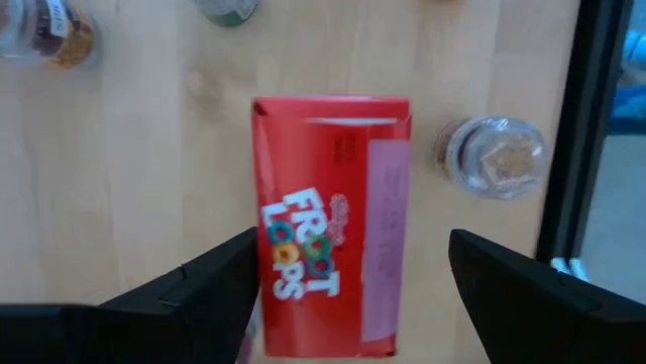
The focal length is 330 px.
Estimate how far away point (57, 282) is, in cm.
21.7
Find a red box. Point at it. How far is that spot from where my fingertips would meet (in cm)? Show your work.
Where the fingertips would meet: pixel (356, 242), depth ~ 11.0 cm
Red box: pixel (330, 140), depth ~ 8.0 cm
Forward = object depth - fingertip depth = 8.0 - 11.0 = -3.0 cm
Right of the fingertips ~ -0.9 cm
Down from the fingertips ~ -3.0 cm
Total distance = sqrt(forward**2 + right**2 + down**2) = sqrt((-3.0)**2 + (-0.9)**2 + (-3.0)**2) = 4.3 cm
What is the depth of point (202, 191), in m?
0.208
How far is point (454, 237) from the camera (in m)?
0.103
